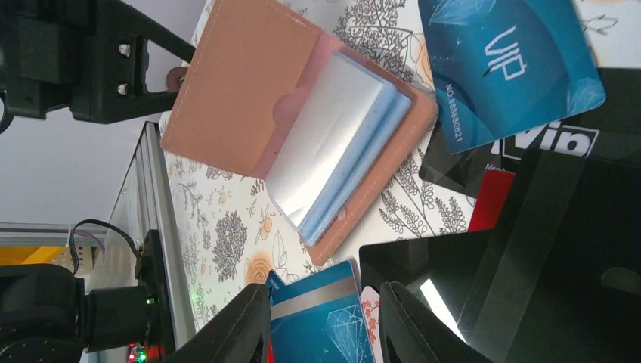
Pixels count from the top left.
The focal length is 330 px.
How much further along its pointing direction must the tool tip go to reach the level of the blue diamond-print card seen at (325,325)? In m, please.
~0.057m
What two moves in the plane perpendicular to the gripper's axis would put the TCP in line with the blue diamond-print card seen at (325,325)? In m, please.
left by 0.002m, then down by 0.076m
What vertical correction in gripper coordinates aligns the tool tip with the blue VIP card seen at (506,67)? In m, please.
up by 0.059m
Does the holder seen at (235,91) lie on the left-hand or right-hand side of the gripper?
left
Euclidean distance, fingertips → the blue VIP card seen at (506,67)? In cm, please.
~11.0cm
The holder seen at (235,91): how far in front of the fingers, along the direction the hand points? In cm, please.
~10.4cm
